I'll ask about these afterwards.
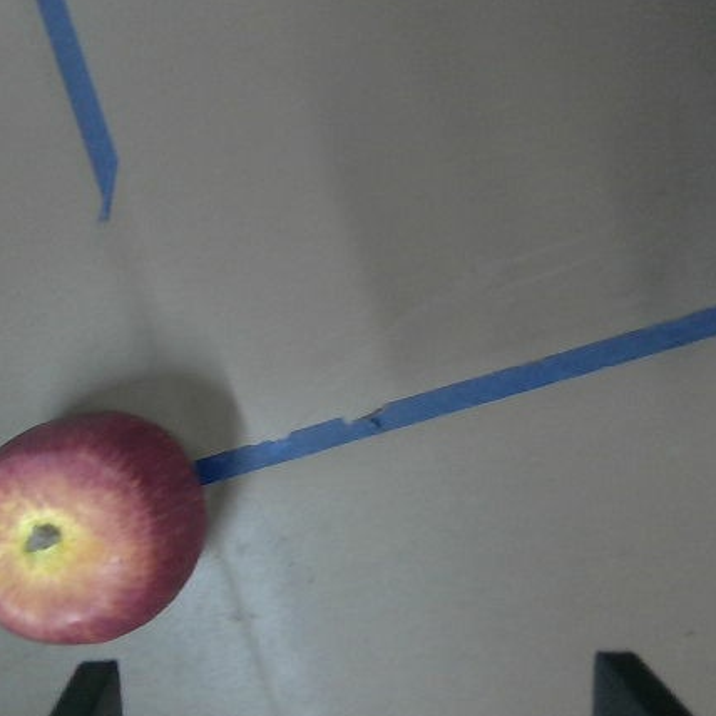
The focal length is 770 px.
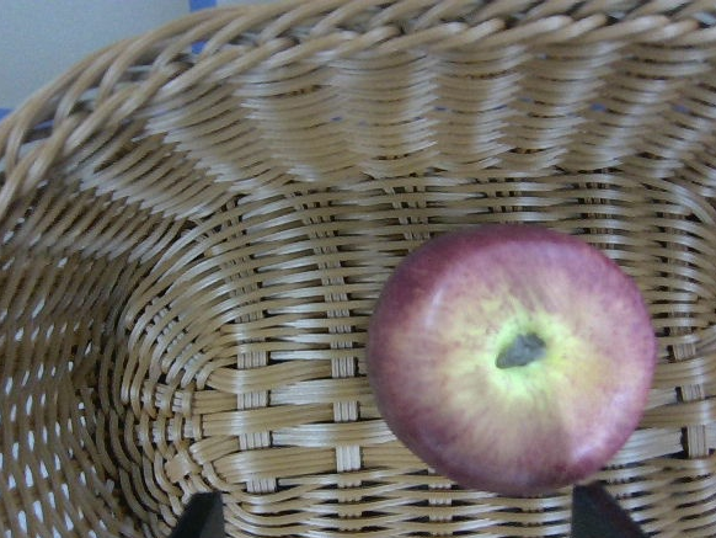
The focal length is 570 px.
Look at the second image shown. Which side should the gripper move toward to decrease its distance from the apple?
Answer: right
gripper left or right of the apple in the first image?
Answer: right
